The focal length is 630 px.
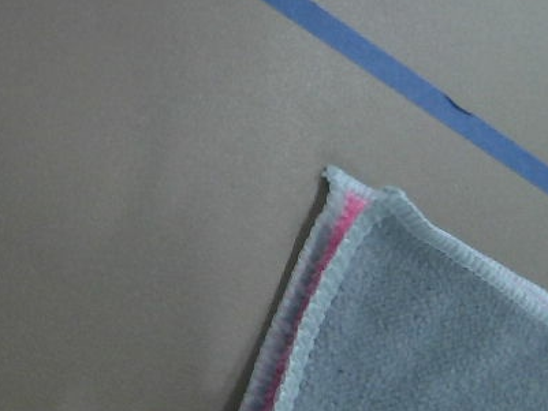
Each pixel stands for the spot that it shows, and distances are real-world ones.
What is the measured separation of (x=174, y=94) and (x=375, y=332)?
0.307ft

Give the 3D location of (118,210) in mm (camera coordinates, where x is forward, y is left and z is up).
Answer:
(166, 41, -2)

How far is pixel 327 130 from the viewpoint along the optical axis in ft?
0.658

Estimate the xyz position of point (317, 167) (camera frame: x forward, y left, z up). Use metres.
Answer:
(0.197, -0.013, 0.012)

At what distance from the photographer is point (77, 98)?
163 mm

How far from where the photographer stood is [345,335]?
0.194 meters

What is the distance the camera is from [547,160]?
0.813 feet

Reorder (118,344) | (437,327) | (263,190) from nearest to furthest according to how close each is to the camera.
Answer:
(118,344) < (263,190) < (437,327)

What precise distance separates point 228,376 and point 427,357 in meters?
0.066

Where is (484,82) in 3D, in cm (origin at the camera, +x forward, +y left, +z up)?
(23.6, -7.6, 4.5)

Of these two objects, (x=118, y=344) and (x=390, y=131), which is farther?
(x=390, y=131)

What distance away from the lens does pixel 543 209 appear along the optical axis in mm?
242

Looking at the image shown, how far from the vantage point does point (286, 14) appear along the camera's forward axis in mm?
198

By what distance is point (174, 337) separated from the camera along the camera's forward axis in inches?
6.71

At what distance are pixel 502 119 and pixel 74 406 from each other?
0.175 meters

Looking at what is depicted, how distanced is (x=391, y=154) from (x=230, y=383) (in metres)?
0.089

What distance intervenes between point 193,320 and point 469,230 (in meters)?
0.103

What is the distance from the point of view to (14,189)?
0.504 ft

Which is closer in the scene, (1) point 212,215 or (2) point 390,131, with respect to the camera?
(1) point 212,215

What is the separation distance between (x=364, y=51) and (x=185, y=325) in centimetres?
10.7

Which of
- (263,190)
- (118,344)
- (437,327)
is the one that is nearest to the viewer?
(118,344)

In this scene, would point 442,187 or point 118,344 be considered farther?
point 442,187

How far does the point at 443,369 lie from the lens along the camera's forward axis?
8.20 inches
